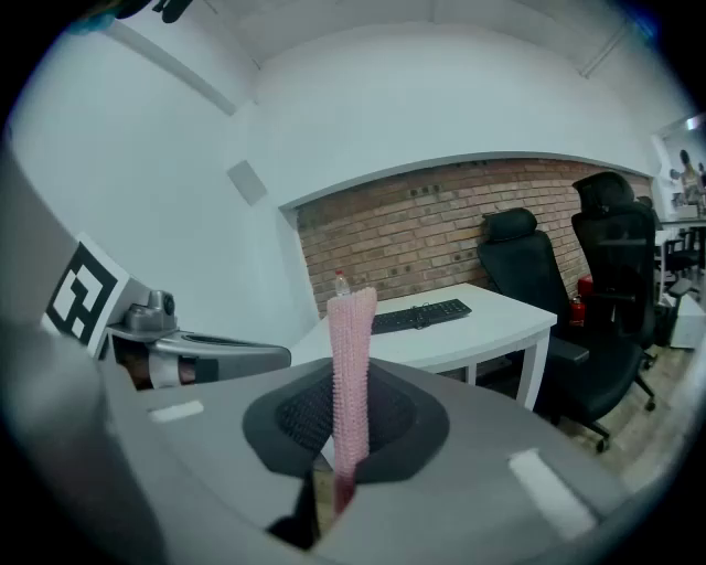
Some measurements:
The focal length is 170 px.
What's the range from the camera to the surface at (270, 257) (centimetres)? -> ~84.0 cm
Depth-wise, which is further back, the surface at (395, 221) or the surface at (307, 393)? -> The surface at (395, 221)
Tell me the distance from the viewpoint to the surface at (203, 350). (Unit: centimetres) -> ~8.6 cm
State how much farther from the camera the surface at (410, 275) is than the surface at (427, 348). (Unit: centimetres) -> ~52.8 cm
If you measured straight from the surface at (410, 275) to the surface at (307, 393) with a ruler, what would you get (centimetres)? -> ~91.0 cm
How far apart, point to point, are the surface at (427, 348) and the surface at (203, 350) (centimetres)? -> ~42.5 cm
